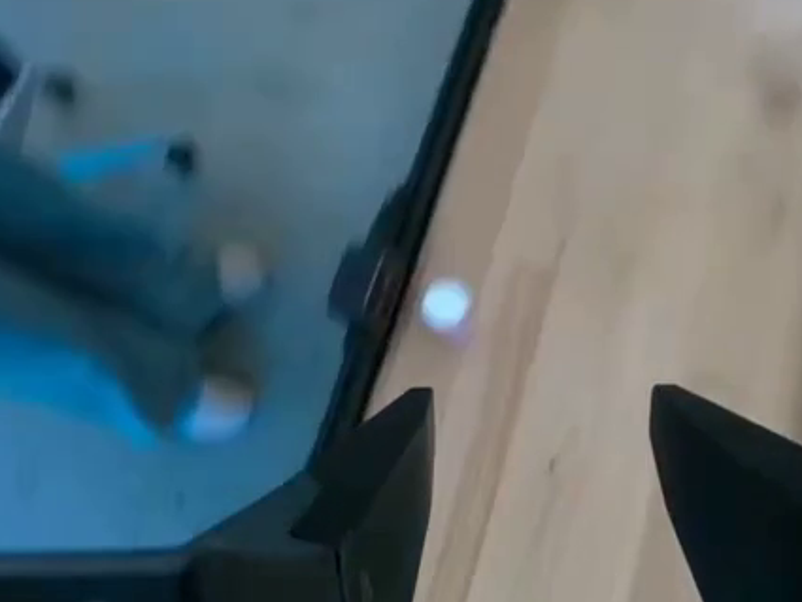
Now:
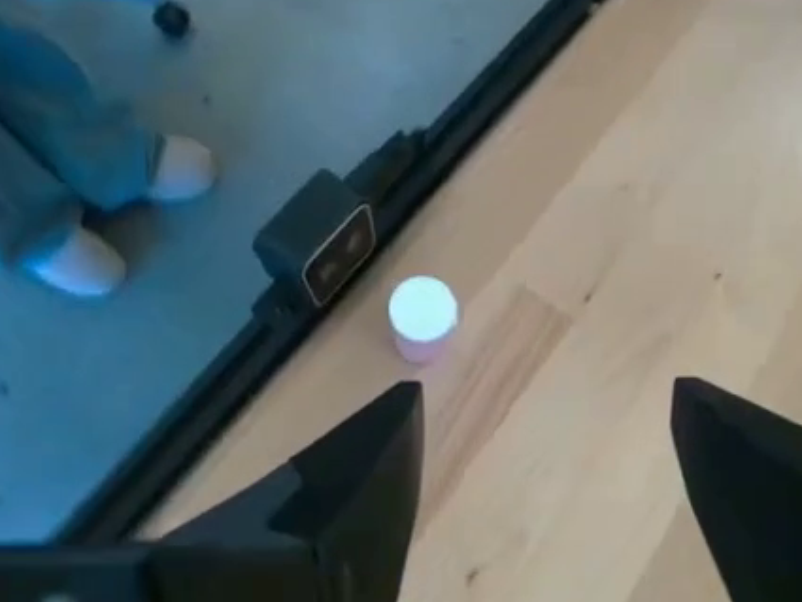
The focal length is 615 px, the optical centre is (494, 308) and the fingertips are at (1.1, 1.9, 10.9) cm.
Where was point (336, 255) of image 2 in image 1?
[380, 295]
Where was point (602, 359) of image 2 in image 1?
[588, 290]
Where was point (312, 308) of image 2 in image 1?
[379, 335]
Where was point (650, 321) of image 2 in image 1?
[613, 247]
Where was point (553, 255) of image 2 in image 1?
[527, 230]
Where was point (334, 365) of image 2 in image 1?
[408, 366]
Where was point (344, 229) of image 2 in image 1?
[379, 276]
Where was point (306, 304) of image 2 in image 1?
[374, 334]
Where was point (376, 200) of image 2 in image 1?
[392, 246]
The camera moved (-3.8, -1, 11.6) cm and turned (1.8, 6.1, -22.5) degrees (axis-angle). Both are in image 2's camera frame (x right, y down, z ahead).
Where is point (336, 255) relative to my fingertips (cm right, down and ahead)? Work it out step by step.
In image 1: (380, 295)
Lens distortion: small, but the point shifts too little to triangulate reliably
Estimated depth ≈ 26.7 cm
Right of the camera = (x - centre x) · depth / focal length = (336 - 494) · 26.7 / 615 = -6.9 cm
Down from the camera = (y - centre y) · depth / focal length = (255 - 308) · 26.7 / 615 = -2.3 cm
From the fingertips = (right, down, depth) - fingertips = (-6.9, -2.3, 26.7) - (1.1, 1.9, 10.9) = (-8.0, -4.2, 15.8) cm
Between the fingers? no
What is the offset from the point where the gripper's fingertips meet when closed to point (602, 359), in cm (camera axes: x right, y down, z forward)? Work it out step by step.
In image 1: (588, 290)
Lens distortion: small
With the camera's turn undone = (588, 290) rotated by (-1.8, -6.1, 22.5) degrees = (519, 333)
Shift in x = 519 - 602 = -83 px
Pixels from centre = 519 - 494 = 25 px
Depth = (focal length · move right - pixels from centre · move ahead) / shift = (615 · (-3.8) - 25 · 11.6) / (-83) = (-2337 - 290) / (-83) = -2627 / (-83) = 31.7 cm
Right of the camera = (x - centre x) · depth / focal length = (602 - 494) · 31.7 / 615 = 5.6 cm
Down from the camera = (y - centre y) · depth / focal length = (359 - 308) · 31.7 / 615 = 2.6 cm
From the fingertips = (right, down, depth) - fingertips = (5.6, 2.6, 31.7) - (1.1, 1.9, 10.9) = (4.5, 0.7, 20.8) cm
Between the fingers? no
